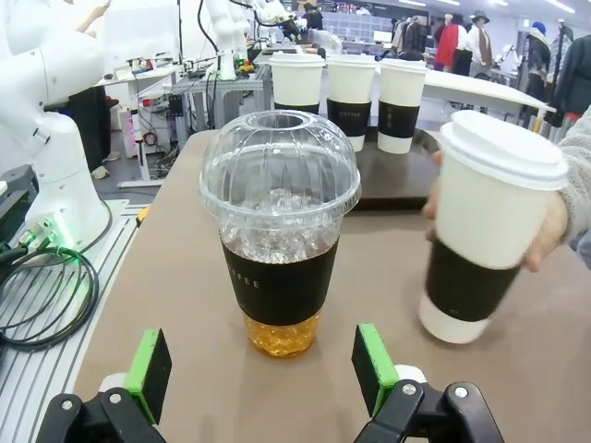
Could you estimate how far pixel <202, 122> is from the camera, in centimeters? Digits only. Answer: 228.4
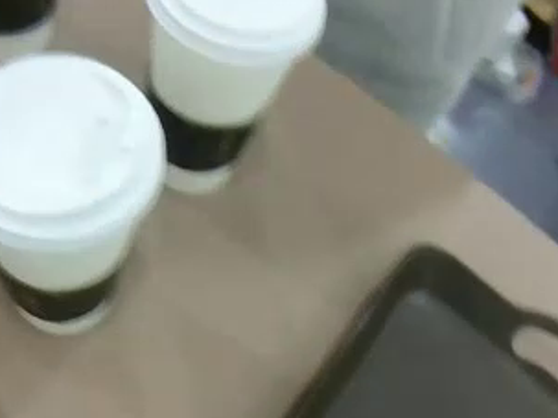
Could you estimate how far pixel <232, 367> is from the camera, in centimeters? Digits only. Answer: 39.9
